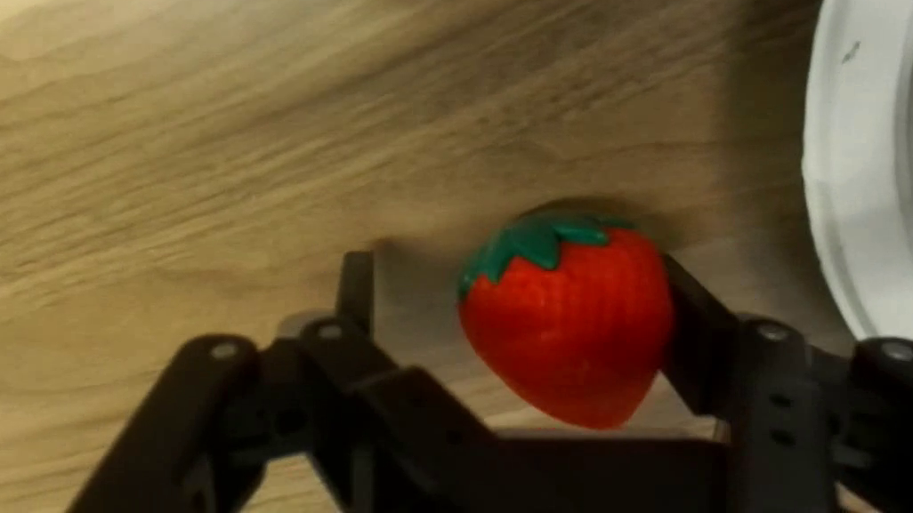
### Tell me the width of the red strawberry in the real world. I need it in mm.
Approximately 44 millimeters.

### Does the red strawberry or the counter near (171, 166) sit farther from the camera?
The counter.

